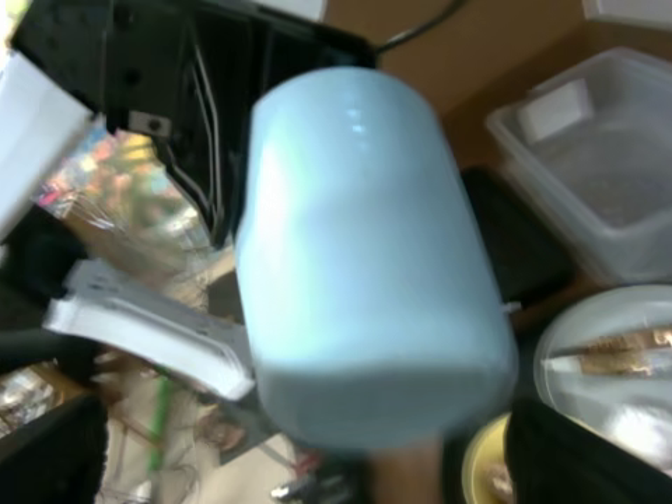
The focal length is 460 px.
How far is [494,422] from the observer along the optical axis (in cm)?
44.0

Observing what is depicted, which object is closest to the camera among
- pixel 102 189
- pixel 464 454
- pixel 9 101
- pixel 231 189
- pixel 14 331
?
pixel 231 189

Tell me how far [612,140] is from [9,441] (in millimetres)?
763

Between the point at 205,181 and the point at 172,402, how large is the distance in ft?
7.450

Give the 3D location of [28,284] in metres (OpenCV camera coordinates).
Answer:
(-0.255, 0.027, 0.358)

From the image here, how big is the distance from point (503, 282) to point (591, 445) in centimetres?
53.3

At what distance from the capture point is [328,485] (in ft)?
1.616

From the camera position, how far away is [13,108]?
0.853ft

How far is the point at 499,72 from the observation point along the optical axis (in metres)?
0.945

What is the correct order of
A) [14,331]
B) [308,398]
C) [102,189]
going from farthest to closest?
[102,189]
[14,331]
[308,398]

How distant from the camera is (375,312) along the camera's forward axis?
9.9 centimetres

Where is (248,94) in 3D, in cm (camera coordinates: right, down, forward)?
(-2.9, -5.2, 14.7)

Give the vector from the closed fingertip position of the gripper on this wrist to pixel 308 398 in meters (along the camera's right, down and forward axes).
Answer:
(0.001, -0.001, 0.010)

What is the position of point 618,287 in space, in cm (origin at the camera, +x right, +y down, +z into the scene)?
(28.9, 3.7, 48.6)

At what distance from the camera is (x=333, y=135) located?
11.9 cm

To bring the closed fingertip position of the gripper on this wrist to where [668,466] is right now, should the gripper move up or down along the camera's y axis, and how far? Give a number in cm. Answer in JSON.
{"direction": "down", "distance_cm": 13.1}

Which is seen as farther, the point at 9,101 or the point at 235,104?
the point at 9,101

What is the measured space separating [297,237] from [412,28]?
34.10 inches

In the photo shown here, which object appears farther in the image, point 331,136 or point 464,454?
point 464,454

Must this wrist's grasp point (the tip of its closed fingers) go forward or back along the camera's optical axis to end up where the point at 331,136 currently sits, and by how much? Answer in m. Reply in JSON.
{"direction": "forward", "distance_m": 0.025}

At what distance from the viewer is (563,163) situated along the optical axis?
0.682m

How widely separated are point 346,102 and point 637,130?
67.9cm

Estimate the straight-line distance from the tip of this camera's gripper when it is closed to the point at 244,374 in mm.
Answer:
361

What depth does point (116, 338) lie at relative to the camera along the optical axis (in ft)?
1.308

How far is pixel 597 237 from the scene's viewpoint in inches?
19.40

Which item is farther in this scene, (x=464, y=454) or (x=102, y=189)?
(x=102, y=189)

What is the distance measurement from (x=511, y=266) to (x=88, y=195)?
259.9 cm
